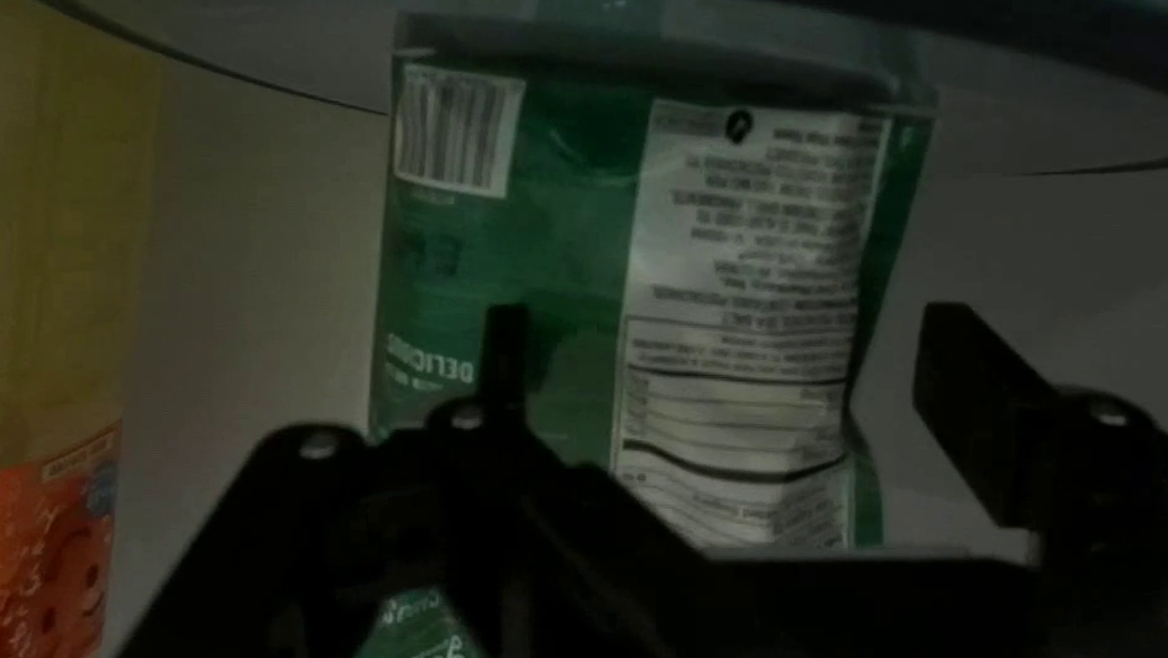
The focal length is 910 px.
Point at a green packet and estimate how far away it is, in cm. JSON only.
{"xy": [681, 215], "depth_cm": 15.4}
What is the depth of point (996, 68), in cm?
12.2
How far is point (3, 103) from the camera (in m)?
0.241
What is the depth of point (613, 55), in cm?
14.9
